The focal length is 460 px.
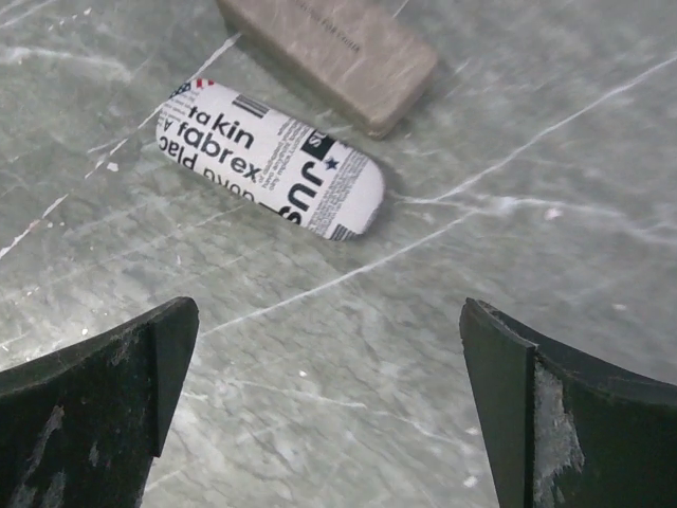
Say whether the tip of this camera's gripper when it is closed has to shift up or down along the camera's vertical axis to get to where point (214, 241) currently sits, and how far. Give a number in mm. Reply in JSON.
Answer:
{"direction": "up", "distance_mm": 27}

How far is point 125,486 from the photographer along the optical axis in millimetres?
102

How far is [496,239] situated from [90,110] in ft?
1.023

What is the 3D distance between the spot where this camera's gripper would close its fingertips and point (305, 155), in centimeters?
16.3

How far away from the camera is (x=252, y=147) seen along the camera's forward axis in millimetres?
293

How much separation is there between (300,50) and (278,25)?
0.078 ft

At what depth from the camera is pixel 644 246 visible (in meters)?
0.313

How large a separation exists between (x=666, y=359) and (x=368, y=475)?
0.702 ft

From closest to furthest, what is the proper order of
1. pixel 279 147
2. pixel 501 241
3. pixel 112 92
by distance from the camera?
pixel 279 147
pixel 501 241
pixel 112 92

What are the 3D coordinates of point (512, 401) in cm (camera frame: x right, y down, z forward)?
(3.9, 3.3, 10.2)

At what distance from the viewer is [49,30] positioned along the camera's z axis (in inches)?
13.91

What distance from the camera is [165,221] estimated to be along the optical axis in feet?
1.077

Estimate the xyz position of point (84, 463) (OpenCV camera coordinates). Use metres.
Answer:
(-0.048, 0.039, 0.087)

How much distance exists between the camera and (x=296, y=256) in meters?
0.321

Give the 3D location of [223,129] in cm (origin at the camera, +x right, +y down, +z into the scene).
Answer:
(-7.4, -8.0, 29.5)

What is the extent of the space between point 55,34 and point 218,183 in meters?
0.179

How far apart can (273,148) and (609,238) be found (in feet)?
0.781

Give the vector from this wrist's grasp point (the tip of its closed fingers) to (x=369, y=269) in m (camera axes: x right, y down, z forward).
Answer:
(0.025, -0.007, 0.168)

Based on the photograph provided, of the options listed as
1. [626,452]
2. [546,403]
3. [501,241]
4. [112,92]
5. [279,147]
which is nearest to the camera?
[626,452]

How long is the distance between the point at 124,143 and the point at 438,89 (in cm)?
23.4

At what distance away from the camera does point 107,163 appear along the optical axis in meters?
0.336

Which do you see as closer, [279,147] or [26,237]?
[279,147]

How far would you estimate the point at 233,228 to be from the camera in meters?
0.326

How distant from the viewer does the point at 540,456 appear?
0.291 feet

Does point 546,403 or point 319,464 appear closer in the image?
point 546,403

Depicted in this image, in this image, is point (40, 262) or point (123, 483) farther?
point (40, 262)

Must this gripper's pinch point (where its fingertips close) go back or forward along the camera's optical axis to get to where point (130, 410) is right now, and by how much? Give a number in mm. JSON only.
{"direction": "back", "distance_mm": 45}
